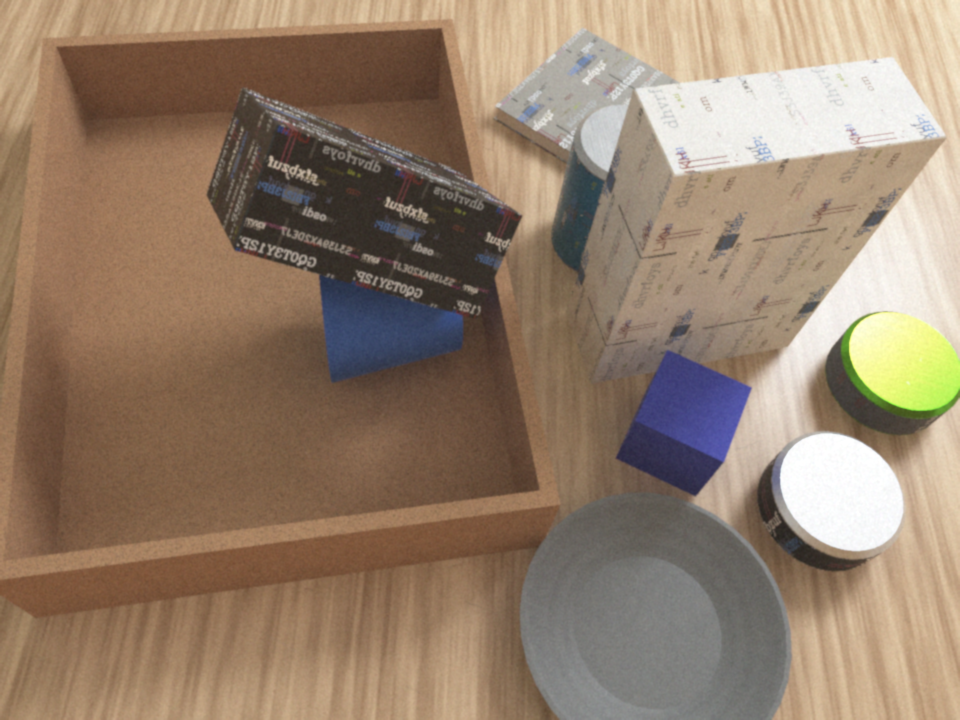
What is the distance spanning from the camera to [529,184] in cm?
69.1

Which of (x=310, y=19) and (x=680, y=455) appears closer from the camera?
(x=680, y=455)

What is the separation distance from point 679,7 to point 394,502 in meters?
0.56

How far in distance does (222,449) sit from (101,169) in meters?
0.26

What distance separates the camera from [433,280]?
490 mm

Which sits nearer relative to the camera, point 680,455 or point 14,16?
point 680,455

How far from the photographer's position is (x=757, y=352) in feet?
2.06

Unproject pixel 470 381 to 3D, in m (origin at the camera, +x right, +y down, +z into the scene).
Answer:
(-0.007, 0.015, 0.595)

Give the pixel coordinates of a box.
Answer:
(356, 208)

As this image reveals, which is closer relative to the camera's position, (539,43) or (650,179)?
(650,179)

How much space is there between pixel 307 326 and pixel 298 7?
339 millimetres

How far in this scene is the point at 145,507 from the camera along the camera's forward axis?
1.748 feet

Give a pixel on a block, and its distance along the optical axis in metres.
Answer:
(684, 423), 0.529 metres

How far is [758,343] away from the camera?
2.015ft

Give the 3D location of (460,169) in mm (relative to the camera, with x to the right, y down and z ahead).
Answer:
(-15, -142, 646)

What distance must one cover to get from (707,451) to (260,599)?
0.923 ft

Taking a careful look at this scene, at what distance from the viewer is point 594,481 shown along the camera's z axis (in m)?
0.57

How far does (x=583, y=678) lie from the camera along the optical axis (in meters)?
0.50

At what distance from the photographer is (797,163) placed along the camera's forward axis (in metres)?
0.44
